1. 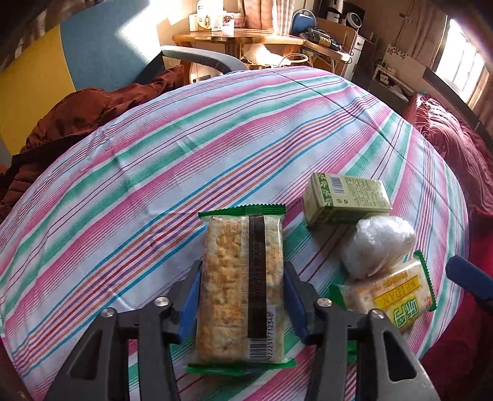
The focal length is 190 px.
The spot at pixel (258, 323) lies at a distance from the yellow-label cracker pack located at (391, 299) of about 9.6 cm.
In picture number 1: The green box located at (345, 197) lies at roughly 11.9 cm from the camera.
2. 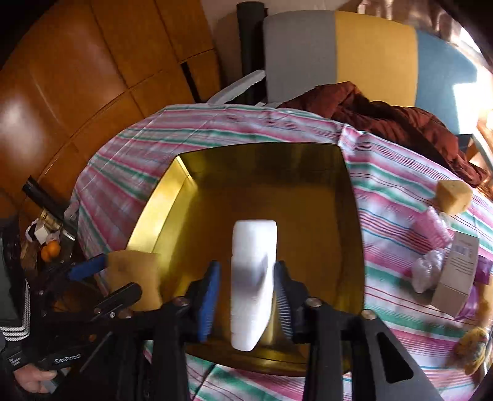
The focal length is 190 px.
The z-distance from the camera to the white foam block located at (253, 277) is 12.2 cm.
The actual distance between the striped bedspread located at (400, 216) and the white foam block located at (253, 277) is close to 24.1 cm.
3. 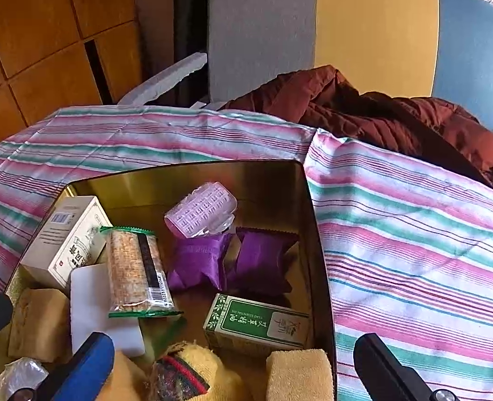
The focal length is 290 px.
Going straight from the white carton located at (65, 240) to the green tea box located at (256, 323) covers 18.7 cm.
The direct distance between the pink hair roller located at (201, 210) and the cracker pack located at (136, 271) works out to 8.4 cm.
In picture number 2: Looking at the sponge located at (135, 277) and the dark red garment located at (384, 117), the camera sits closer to the sponge.
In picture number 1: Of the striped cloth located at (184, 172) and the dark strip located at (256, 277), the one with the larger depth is the striped cloth.
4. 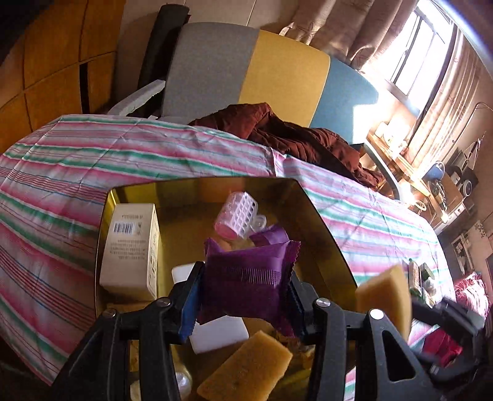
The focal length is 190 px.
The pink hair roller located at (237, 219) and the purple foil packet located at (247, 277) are 14.4 cm apart.
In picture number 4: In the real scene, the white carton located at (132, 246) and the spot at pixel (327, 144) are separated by 60.5 cm, point to point.
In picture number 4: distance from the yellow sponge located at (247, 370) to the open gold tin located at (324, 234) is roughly 19.4 cm
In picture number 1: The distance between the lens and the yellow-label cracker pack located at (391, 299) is 9.2 cm.
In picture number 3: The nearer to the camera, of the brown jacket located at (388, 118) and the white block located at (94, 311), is the white block.
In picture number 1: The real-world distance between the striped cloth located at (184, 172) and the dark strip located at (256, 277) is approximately 11.2 cm.
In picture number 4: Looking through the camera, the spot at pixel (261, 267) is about 9.8 cm away.
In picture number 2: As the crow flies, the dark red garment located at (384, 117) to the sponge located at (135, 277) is 62.3 cm.
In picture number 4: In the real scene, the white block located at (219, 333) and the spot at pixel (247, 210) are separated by 15.7 cm, point to point.
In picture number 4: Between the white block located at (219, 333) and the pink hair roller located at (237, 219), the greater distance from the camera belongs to the pink hair roller.
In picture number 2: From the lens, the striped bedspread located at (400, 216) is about 20.8 cm away.
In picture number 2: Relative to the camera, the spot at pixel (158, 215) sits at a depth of 28.1 cm.
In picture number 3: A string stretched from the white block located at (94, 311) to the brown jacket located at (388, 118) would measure 53.8 cm.
